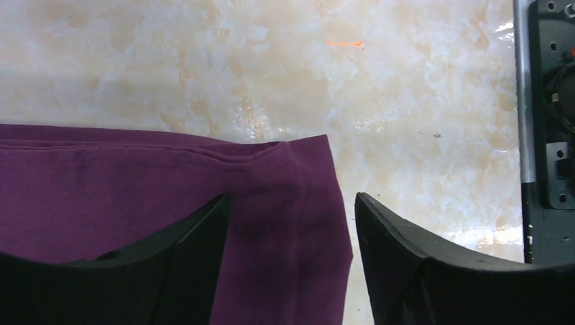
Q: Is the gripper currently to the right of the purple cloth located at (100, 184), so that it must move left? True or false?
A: true
